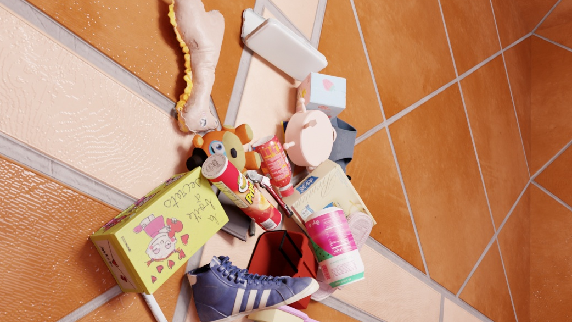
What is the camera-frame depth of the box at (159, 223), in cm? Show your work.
Opposite edges: (111, 272), (215, 195)
Actual span across the line of sight ≈ 22.4 cm
Span in the image = sqrt((215 - 111)^2 + (272 - 195)^2) = 129 px
Focal length ≈ 500 px
Distance = focal length * actual span / span in the image = 500 * 22.4 / 129 = 86.8 cm
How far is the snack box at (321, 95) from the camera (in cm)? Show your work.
Opposite edges: (297, 95), (346, 95)
Actual span across the line of sight ≈ 11.8 cm
Span in the image = 346 - 297 = 49 px
Distance = focal length * actual span / span in the image = 500 * 11.8 / 49 = 120.4 cm
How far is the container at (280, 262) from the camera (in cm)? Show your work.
Opposite edges: (297, 232), (297, 309)
Actual span across the line of sight ≈ 15.9 cm
Span in the image = 309 - 232 = 77 px
Distance = focal length * actual span / span in the image = 500 * 15.9 / 77 = 103.2 cm
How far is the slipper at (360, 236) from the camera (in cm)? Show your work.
Opposite edges: (365, 213), (316, 301)
Actual span across the line of sight ≈ 23.3 cm
Span in the image = sqrt((365 - 316)^2 + (301 - 213)^2) = 101 px
Distance = focal length * actual span / span in the image = 500 * 23.3 / 101 = 115.3 cm
